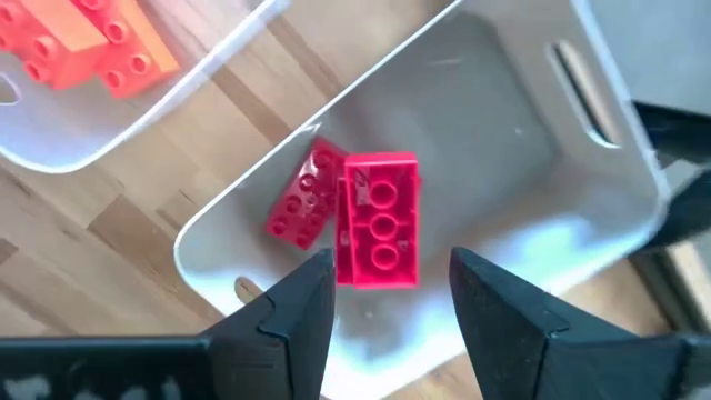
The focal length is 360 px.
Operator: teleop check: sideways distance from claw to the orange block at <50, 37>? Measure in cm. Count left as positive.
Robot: 14.3
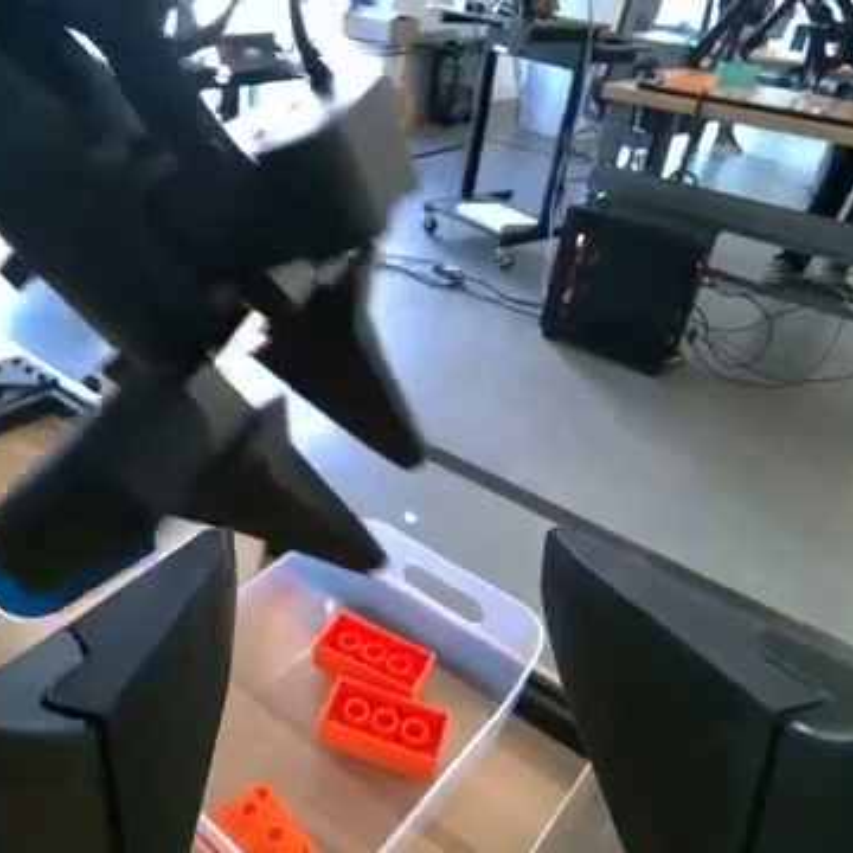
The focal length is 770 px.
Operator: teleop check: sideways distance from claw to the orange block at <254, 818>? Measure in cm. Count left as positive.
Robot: 4.5
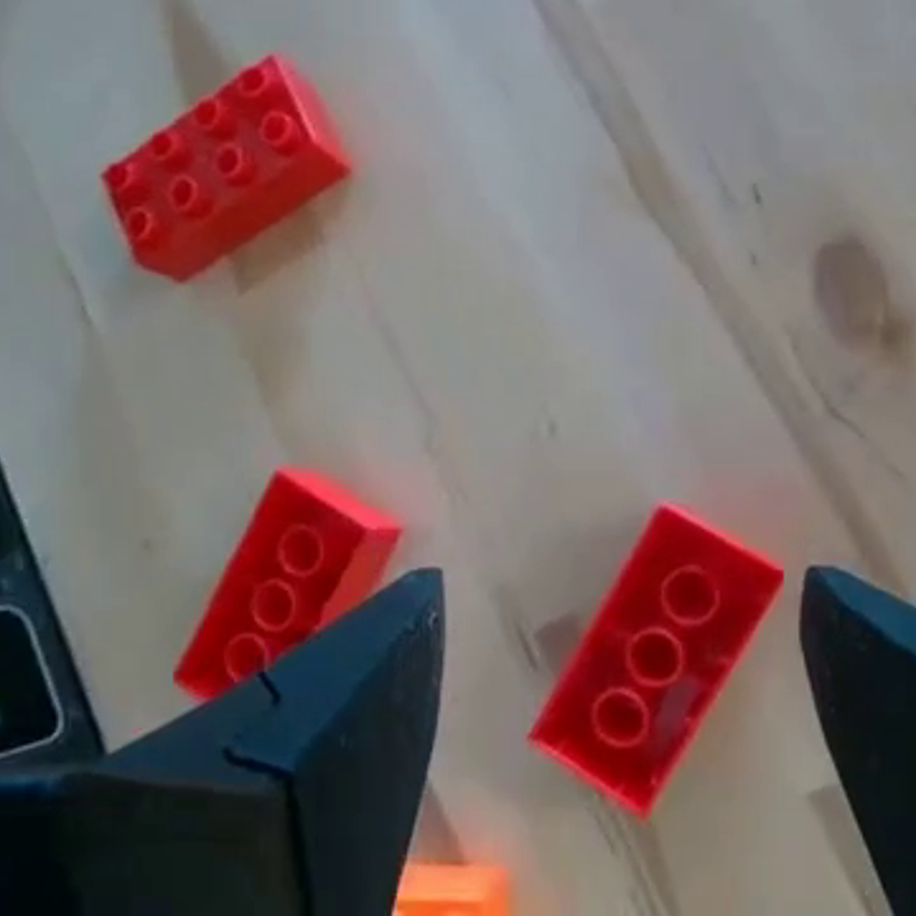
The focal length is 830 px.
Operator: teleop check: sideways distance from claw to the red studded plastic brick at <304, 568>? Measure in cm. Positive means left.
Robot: 7.6
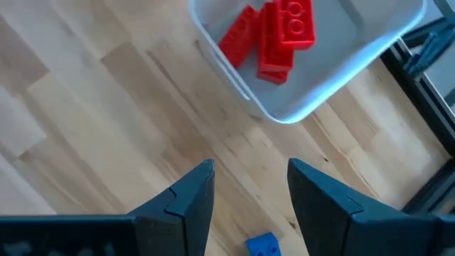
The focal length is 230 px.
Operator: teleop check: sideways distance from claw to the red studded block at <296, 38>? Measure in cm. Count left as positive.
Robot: -4.8
